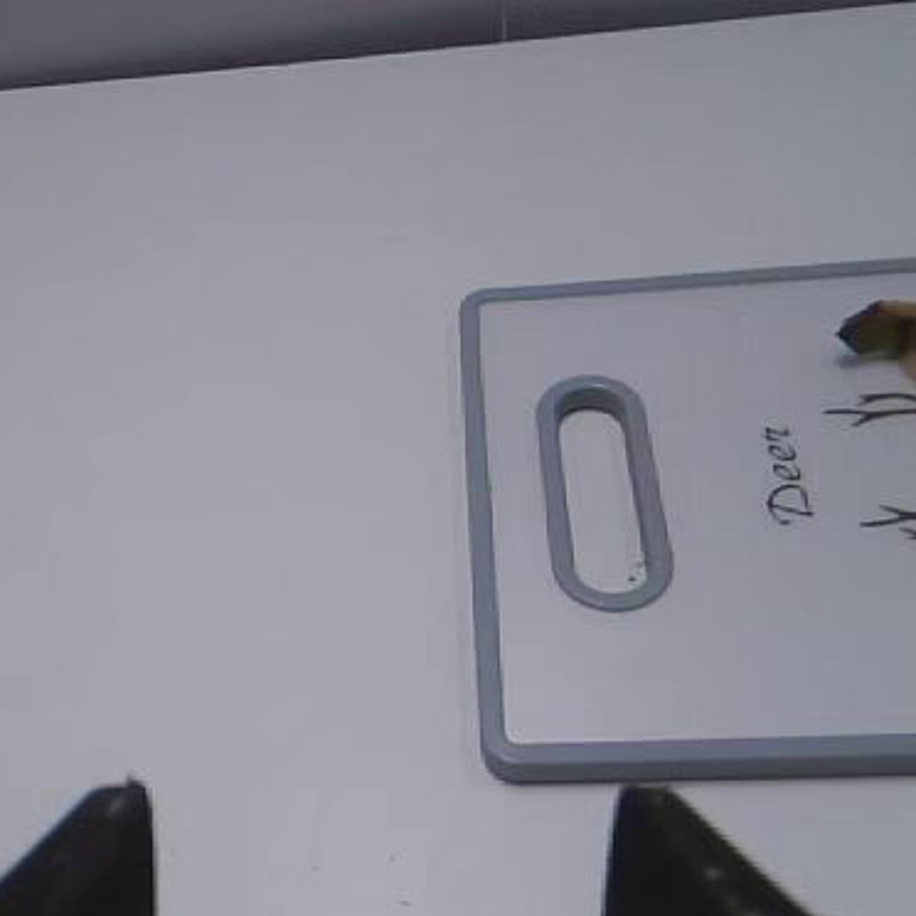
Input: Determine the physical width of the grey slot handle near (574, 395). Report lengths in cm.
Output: That'd be about 3.9 centimetres.
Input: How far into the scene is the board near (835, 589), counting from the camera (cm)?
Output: 39.5 centimetres.
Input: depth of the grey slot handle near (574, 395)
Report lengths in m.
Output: About 0.466 metres from the camera.
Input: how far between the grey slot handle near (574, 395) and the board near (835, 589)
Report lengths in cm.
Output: I get 12.4 centimetres.
